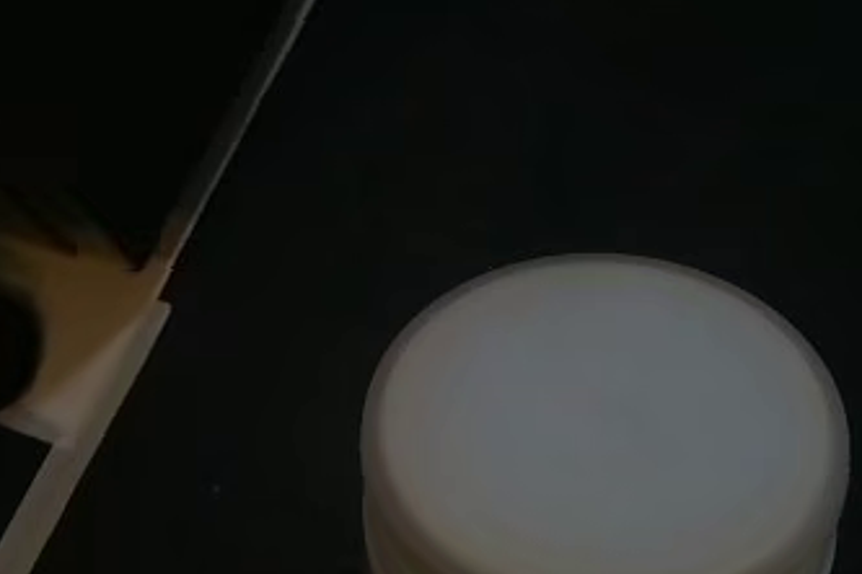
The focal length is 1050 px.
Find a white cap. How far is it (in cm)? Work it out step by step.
Location: (599, 461)
Edge pixels: (363, 502), (842, 502)
Apparent size = 842 − 363 = 479 px
Actual size ≈ 3.3 cm
Depth = focal length × actual size / apparent size = 1050 × 3.3 / 479 = 7.2 cm
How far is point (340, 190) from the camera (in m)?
0.446
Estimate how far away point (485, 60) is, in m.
0.454
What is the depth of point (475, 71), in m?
0.453
